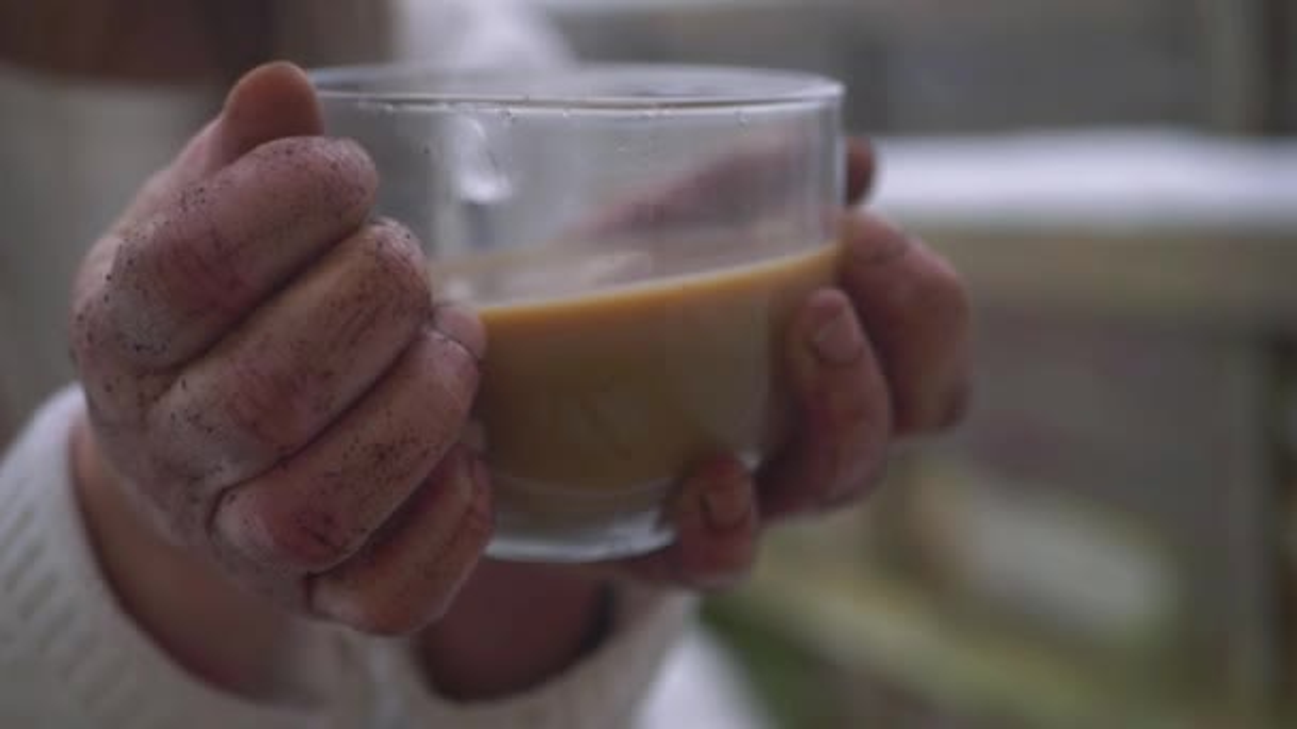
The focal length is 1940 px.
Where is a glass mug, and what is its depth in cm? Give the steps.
Pixel: (609, 269)
Edges: (553, 69), (668, 542)
Size in pixels = √((668 - 553)² + (542 - 69)²) = 487 px
Actual size ≈ 9.0 cm
Distance = focal length × actual size / size in pixels = 1940 × 9.0 / 487 = 35.9 cm
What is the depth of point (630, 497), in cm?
36.1
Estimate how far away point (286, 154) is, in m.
0.316
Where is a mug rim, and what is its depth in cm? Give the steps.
Pixel: (572, 88)
Edges: (312, 84), (841, 88)
Size in pixels = √((841 - 312)² + (88 - 84)²) = 529 px
Actual size ≈ 10.9 cm
Distance = focal length × actual size / size in pixels = 1940 × 10.9 / 529 = 40.0 cm
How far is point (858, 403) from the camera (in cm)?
38.9
